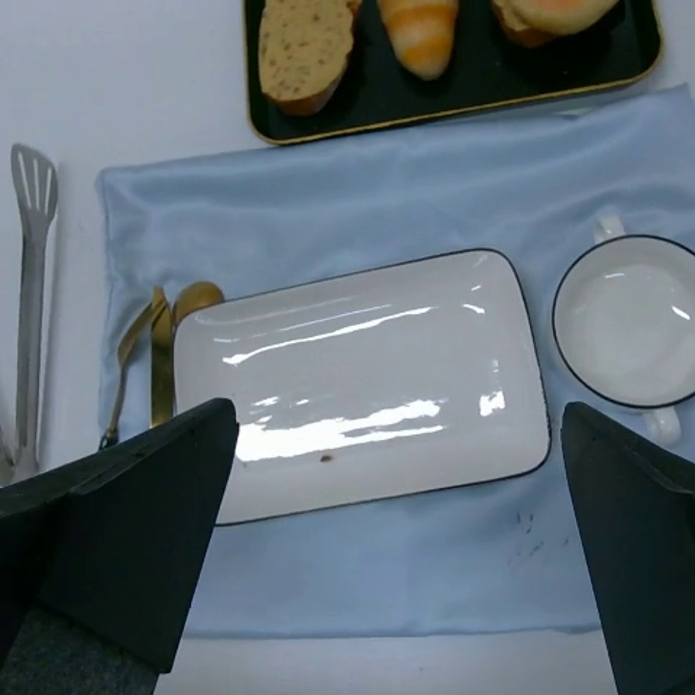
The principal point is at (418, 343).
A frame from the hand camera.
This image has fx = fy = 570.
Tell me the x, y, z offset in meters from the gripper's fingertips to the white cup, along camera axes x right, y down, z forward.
(0.151, -0.042, 0.219)

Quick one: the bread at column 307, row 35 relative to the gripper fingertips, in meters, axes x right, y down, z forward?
(-0.080, -0.258, 0.289)

